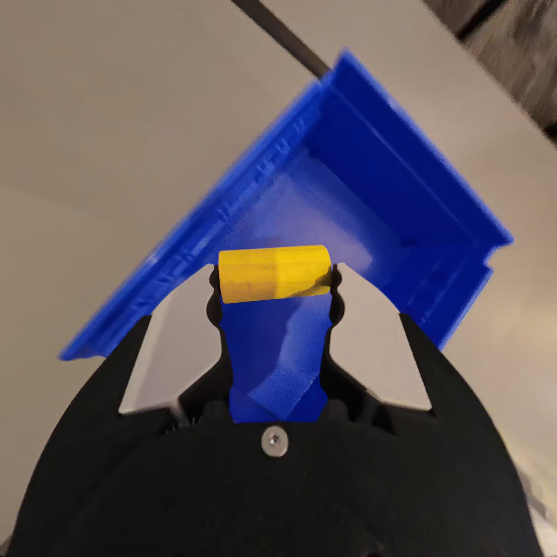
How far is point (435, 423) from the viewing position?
0.187 feet

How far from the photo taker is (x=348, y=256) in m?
0.281

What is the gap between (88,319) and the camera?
0.227 meters

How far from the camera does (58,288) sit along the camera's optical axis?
221mm

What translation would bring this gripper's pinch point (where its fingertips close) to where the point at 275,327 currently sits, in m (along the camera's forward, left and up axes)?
(0.119, 0.002, -0.062)

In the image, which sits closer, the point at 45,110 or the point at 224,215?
the point at 224,215

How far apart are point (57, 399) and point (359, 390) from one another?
0.295m

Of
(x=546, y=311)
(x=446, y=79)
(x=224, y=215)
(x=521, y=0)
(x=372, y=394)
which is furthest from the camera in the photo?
(x=521, y=0)

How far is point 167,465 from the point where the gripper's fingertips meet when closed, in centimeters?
11.0

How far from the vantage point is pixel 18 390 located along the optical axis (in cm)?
21.6

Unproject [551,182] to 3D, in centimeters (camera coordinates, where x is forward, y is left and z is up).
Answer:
(35.2, -41.1, 14.5)

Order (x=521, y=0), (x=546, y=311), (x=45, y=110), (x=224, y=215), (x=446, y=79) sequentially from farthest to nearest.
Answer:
(x=521, y=0)
(x=546, y=311)
(x=446, y=79)
(x=45, y=110)
(x=224, y=215)

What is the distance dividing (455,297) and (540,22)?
217.8cm

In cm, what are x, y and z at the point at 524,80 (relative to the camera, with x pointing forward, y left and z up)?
(125.4, -131.9, 106.2)

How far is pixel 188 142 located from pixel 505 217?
1.417 ft

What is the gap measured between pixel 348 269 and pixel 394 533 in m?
0.095

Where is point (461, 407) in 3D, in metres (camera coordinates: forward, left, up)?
(0.060, -0.047, -0.033)

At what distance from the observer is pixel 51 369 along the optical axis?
0.222 m

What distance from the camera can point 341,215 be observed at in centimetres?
27.8

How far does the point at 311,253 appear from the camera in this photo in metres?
0.130

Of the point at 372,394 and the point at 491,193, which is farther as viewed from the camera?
the point at 491,193

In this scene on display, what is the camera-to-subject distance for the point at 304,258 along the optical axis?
128 millimetres

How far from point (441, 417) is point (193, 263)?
20.0 cm

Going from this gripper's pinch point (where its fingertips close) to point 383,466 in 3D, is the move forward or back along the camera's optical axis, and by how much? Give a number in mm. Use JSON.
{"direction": "back", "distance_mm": 99}

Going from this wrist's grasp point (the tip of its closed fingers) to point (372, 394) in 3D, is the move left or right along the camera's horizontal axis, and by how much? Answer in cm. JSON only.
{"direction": "right", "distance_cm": 2.7}

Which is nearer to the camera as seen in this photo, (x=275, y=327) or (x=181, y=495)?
(x=181, y=495)

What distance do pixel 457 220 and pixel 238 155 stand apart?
22.9 cm
